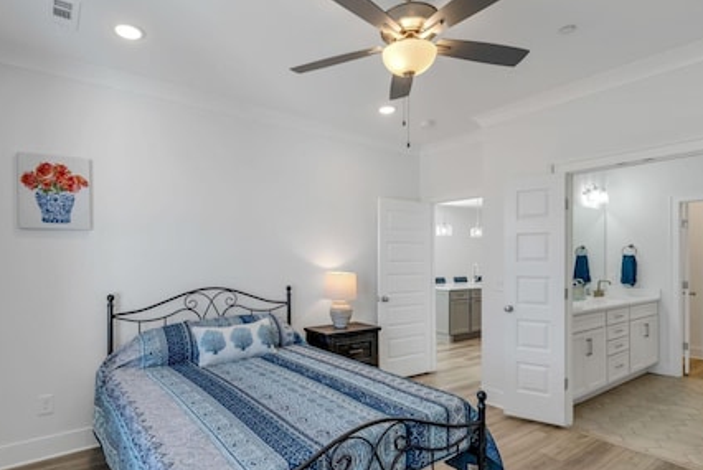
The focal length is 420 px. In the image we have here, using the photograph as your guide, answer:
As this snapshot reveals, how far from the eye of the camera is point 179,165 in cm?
345

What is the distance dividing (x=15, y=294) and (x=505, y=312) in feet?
12.5

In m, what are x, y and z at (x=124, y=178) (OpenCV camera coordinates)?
(-1.73, -0.42, 3.17)

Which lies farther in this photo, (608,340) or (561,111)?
(608,340)

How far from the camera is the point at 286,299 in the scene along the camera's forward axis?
13.1 ft

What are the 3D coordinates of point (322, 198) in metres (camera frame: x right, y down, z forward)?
(-0.31, -0.36, 4.37)

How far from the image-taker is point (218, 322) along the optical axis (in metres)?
3.23

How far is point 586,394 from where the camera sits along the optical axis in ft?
13.5

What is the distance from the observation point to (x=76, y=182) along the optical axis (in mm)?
2954

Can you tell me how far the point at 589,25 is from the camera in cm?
266

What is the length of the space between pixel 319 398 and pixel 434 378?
2.98m

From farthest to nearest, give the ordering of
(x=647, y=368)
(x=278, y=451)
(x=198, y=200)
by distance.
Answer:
(x=647, y=368) > (x=198, y=200) > (x=278, y=451)

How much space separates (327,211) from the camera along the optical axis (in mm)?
4396

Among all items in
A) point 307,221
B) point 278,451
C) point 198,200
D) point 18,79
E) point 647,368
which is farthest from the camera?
point 647,368

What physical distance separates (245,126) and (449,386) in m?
3.41

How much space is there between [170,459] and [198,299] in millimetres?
2005

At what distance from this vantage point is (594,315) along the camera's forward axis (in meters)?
4.22

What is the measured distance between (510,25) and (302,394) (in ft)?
8.03

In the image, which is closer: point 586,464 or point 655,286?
point 586,464

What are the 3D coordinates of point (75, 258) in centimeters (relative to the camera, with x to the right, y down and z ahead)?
(-199, 17, 294)

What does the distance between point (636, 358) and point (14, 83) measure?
6167 millimetres

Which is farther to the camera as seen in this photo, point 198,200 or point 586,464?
point 198,200

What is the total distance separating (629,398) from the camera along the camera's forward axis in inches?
168
